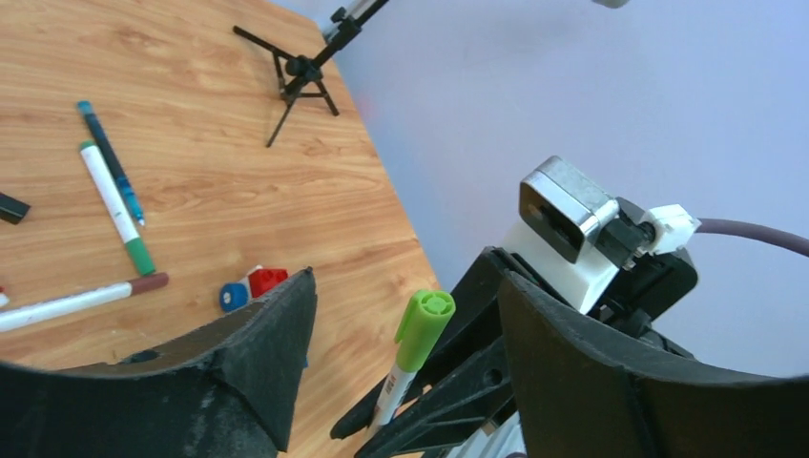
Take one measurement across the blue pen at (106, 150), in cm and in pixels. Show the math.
True size ≈ 12.2 cm
Endpoints: (82, 101), (143, 225)
Size in pixels = √((143 − 82)² + (225 − 101)²) = 138 px
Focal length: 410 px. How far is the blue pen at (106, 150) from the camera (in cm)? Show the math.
Distance = focal length × true size / size in pixels = 410 × 12.2 / 138 = 36.2 cm
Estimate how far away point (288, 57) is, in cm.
54.8
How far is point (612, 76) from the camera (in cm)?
58.2
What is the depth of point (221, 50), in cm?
52.8
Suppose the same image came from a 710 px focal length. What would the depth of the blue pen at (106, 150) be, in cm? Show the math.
Distance = focal length × true size / size in pixels = 710 × 12.2 / 138 = 62.8 cm
